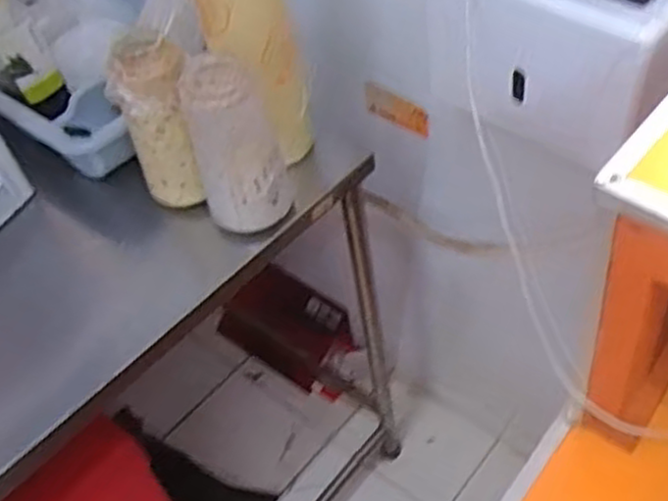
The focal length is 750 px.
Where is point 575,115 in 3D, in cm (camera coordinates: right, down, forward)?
(25.7, -14.4, 75.4)

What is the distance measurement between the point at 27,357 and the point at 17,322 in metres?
0.047

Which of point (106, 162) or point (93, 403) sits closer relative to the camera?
point (93, 403)

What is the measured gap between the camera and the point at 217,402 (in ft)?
6.240

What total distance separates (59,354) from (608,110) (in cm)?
74.7

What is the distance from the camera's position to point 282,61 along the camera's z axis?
90.6 cm

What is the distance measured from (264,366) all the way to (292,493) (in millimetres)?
363

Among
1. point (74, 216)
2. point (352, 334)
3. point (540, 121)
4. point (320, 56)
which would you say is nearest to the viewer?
point (540, 121)

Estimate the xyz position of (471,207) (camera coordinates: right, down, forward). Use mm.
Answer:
(228, -72, 1192)

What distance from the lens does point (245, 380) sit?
191.8 cm

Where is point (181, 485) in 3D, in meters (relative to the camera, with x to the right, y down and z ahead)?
(-0.297, 0.479, 1.613)

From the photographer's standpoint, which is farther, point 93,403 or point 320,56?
point 320,56

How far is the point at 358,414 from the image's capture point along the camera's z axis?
174.9cm

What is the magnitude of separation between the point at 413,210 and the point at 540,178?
1.497 ft

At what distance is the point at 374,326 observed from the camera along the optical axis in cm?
131.3

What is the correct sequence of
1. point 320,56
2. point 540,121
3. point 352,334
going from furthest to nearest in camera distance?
point 352,334
point 320,56
point 540,121

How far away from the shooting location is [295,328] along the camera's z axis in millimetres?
1836

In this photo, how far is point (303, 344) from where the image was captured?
1.837 m

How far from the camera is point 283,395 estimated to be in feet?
6.386

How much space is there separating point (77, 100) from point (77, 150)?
0.128 meters

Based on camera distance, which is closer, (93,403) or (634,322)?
(634,322)

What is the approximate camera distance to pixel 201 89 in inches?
30.98

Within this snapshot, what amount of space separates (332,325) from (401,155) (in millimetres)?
690
